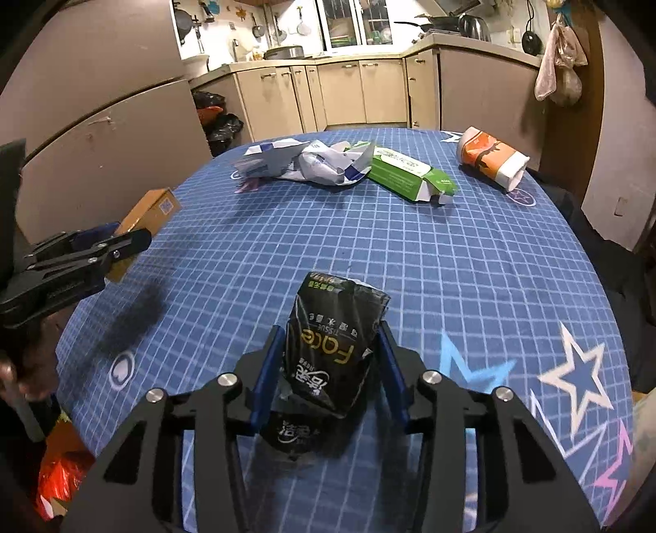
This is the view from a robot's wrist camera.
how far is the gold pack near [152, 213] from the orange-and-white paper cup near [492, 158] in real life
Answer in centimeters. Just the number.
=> 34.0
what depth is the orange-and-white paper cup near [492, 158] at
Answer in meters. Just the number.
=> 0.217
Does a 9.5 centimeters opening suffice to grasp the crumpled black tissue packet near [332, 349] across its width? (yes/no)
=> yes
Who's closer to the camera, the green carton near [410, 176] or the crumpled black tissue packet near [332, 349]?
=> crumpled black tissue packet
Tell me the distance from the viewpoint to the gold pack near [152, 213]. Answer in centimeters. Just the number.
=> 16.1
